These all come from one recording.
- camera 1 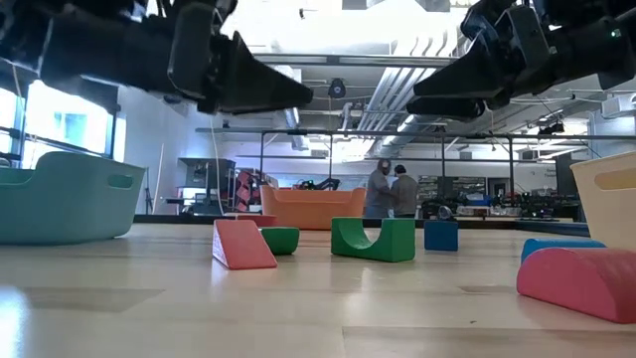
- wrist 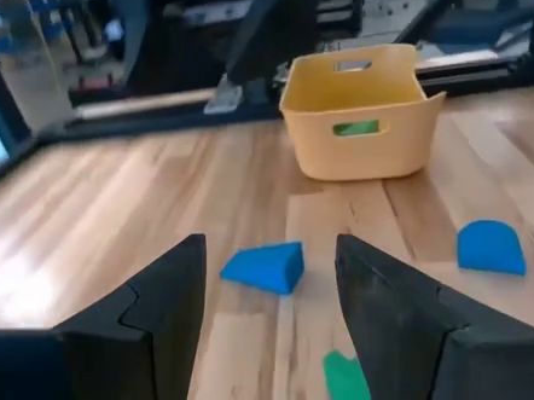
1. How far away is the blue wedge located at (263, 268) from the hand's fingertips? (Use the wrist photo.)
Around 16.9 cm, I'd say.
